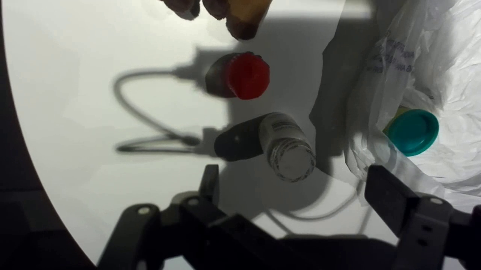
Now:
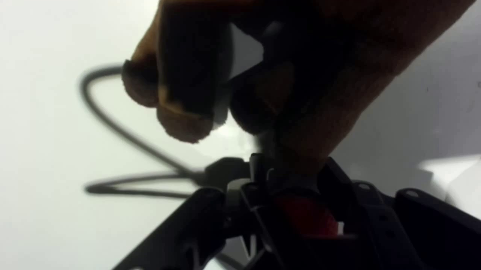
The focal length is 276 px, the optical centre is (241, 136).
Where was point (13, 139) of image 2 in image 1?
[56, 24]
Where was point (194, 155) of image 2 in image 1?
[182, 37]
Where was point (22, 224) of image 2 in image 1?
[57, 95]
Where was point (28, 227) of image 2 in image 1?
[61, 97]
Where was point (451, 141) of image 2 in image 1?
[334, 27]
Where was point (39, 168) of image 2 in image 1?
[74, 47]
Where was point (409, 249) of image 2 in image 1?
on the gripper
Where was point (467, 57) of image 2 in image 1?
out of view
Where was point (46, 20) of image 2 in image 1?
out of view
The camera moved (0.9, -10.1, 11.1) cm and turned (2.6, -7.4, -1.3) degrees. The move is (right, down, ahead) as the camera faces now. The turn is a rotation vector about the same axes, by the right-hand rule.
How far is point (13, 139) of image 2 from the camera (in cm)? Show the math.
Match in image 1: (56, 24)
Lens distortion: small
With the camera's turn undone = (56, 24) rotated by (-2.6, 7.4, 1.3) degrees = (108, 42)
Disparity in y = 42 − 139 = -97 px
Pixels from centre = 42 − 136 = -94 px
Depth = (focal length × move down − pixels from centre × move ahead) / disparity = (276 × (-10.1) − (-94) × 11.1) / (-97) = (-2787.6 − (-1043.4)) / (-97) = -1744.2 / (-97) = 18.0 cm
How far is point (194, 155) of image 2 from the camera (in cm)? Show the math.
Match in image 1: (182, 37)
Lens distortion: small
With the camera's turn undone = (182, 37) rotated by (-2.6, 7.4, 1.3) degrees = (221, 52)
Disparity in y = 52 − 155 = -103 px
Pixels from centre = 52 − 136 = -84 px
Depth = (focal length × move down − pixels from centre × move ahead) / disparity = (276 × (-10.1) − (-84) × 11.1) / (-103) = (-2787.6 − (-932.4)) / (-103) = -1855.2 / (-103) = 18.0 cm
